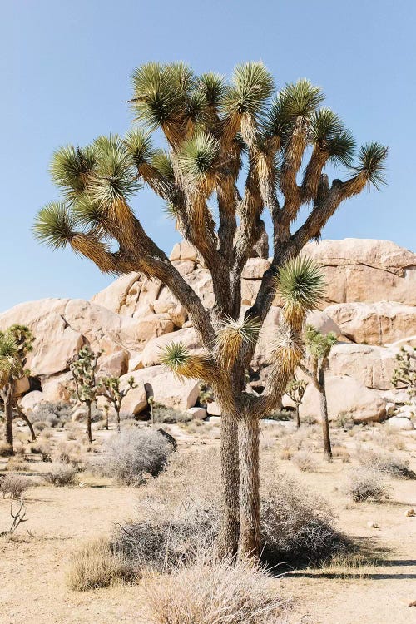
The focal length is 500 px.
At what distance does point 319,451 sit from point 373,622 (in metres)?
15.2

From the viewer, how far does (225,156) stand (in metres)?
7.18

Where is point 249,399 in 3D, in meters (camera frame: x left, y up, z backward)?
(-0.51, -1.08, -6.17)

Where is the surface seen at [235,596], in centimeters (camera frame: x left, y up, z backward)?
(-21, -215, -377)

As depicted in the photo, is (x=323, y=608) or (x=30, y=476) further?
(x=30, y=476)

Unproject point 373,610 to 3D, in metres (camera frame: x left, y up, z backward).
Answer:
(-1.71, -3.08, -5.16)

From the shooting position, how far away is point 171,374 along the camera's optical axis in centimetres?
3306

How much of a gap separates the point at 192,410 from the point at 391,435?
1227 centimetres

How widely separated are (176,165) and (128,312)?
38882 millimetres

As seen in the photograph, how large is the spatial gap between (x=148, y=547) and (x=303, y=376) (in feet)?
89.3

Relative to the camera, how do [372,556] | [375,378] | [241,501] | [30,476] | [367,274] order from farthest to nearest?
[367,274] > [375,378] > [30,476] > [372,556] > [241,501]

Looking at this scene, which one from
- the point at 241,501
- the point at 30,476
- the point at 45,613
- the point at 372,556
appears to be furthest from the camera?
the point at 30,476

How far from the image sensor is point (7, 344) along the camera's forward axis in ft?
59.6

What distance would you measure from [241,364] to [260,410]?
0.64 meters

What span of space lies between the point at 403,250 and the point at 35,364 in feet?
103

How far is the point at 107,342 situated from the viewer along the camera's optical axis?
39.5m

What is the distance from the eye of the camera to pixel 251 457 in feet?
19.8

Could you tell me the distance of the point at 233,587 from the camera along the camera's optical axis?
3.72 meters

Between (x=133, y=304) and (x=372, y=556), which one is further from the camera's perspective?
(x=133, y=304)

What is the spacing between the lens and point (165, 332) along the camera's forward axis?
1578 inches

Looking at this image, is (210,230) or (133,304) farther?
(133,304)

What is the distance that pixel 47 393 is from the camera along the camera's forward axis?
1433 inches

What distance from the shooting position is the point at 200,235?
6512mm
